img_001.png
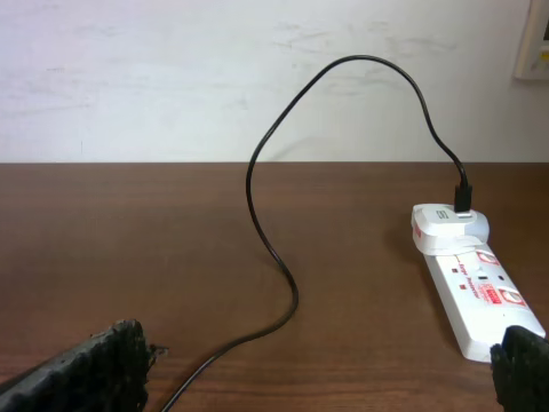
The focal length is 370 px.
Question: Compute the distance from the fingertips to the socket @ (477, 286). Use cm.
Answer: 26.3 centimetres.

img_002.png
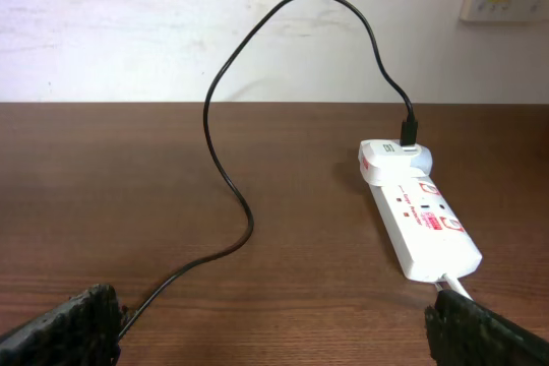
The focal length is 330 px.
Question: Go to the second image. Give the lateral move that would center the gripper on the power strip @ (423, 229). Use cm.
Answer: Right by 12.6 centimetres.

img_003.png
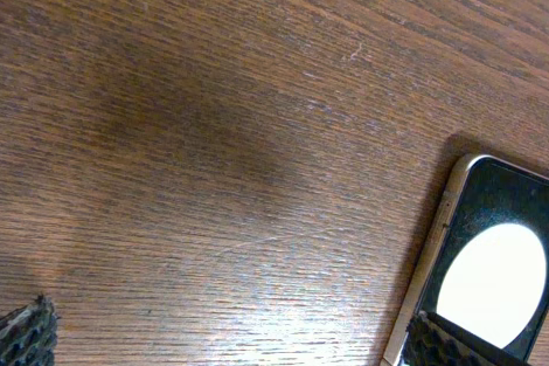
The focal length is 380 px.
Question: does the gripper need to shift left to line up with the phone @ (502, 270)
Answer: No.

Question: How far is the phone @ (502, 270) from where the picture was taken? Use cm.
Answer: 14.6 centimetres.

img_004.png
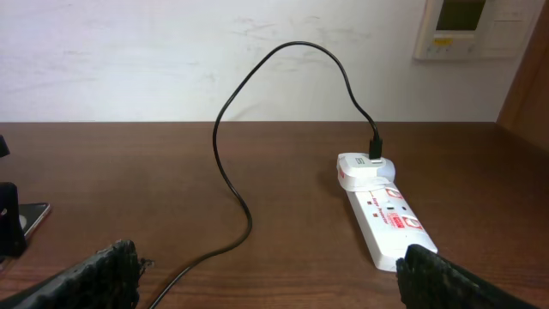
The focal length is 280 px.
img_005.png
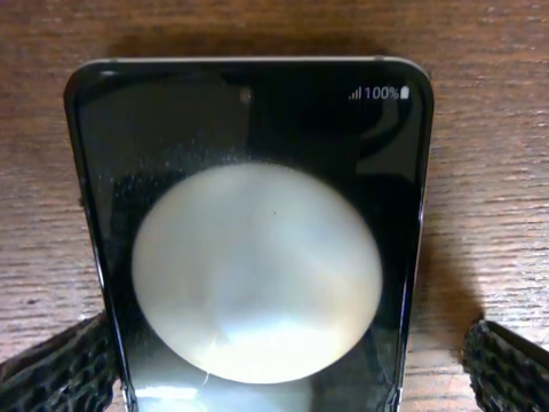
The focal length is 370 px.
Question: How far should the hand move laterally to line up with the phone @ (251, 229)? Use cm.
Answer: Left by 1.0 centimetres.

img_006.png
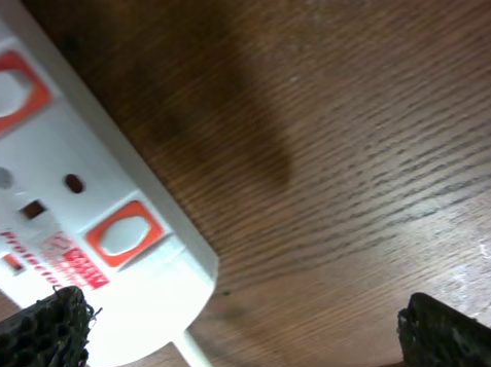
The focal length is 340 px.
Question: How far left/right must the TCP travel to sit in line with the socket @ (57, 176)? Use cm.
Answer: Left by 5.9 centimetres.

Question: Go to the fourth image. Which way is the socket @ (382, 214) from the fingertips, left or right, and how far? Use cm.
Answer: Right by 12.6 centimetres.

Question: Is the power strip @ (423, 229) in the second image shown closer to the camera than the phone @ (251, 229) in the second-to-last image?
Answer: No.

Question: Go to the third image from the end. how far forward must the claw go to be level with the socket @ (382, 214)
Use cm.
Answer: 19.1 centimetres.

